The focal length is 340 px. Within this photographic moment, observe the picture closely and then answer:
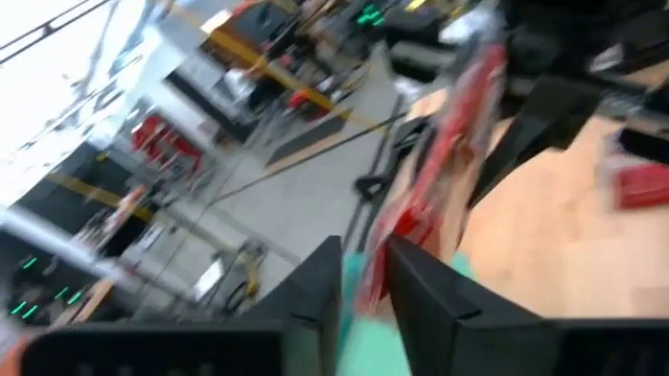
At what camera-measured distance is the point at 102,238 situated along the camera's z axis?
7.397 feet

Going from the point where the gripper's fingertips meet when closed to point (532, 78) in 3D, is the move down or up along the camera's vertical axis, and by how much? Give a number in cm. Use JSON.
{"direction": "up", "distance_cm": 8.1}

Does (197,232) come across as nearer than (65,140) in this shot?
Yes

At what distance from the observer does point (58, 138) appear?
365.0 centimetres

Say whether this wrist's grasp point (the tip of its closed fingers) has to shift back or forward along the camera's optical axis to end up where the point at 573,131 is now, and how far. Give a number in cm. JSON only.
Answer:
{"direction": "forward", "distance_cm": 6.9}

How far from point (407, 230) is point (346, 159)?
2.794 m

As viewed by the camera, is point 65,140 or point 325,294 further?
point 65,140

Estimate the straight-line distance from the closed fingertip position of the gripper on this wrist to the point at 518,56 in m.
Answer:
0.148

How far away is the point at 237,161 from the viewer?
18.097ft

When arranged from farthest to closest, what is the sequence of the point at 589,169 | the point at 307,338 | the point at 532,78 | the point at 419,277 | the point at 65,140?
the point at 65,140, the point at 589,169, the point at 532,78, the point at 419,277, the point at 307,338

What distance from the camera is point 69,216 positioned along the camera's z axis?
7.191 ft

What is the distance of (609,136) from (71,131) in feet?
15.668

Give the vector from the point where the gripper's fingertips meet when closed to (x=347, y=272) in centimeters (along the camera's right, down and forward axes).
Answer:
(0.3, 8.6, 33.2)

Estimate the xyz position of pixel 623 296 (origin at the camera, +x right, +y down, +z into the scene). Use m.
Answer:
(0.228, 0.083, 0.266)

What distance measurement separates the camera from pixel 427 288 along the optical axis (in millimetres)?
71

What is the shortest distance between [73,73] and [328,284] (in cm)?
477.8

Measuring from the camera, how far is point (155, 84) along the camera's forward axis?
4412 mm

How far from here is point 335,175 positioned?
9.261 feet

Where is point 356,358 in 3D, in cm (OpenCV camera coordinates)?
(2.4, 20.0, 40.2)

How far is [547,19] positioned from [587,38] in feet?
0.072

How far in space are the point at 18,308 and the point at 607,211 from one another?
318.9cm

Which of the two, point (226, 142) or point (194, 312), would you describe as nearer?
point (194, 312)

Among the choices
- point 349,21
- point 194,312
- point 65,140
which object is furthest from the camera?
point 349,21

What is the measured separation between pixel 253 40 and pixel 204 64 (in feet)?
2.778

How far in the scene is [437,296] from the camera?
67mm

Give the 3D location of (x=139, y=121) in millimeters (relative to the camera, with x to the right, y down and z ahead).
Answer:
(-2601, -921, 4426)

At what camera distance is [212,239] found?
2.872 m
